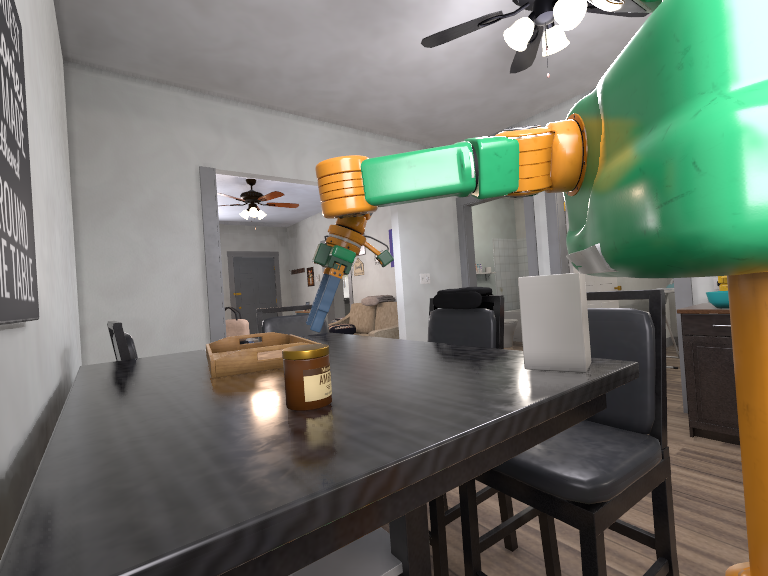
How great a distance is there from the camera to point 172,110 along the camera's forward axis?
9.368 ft

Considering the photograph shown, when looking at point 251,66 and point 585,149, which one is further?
point 251,66

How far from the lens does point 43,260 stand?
106.7 centimetres

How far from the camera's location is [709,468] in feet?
6.833

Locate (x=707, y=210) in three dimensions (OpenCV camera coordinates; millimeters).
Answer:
(191, -46, 225)

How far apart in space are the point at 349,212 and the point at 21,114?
73.3 cm

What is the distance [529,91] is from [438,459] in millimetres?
3646

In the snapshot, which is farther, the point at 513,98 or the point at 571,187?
the point at 513,98

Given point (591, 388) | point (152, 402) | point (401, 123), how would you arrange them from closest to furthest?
1. point (591, 388)
2. point (152, 402)
3. point (401, 123)

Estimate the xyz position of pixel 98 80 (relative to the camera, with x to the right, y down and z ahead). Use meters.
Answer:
(-1.946, -1.414, 2.595)

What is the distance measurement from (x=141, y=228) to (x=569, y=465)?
2932 millimetres

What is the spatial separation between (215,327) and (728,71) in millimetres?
3136

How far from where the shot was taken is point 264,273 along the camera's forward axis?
28.044 feet

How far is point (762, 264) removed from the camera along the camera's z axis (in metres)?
0.225

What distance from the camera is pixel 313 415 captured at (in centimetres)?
60.6

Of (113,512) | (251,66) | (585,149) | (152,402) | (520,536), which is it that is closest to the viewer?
(113,512)

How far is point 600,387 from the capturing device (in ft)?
2.340

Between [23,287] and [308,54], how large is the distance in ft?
8.307

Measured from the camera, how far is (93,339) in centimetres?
251.1

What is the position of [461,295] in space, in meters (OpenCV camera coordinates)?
(0.341, 0.033, 1.677)

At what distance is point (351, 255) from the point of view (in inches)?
25.46

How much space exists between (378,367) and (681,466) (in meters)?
2.192

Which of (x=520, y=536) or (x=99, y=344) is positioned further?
(x=99, y=344)
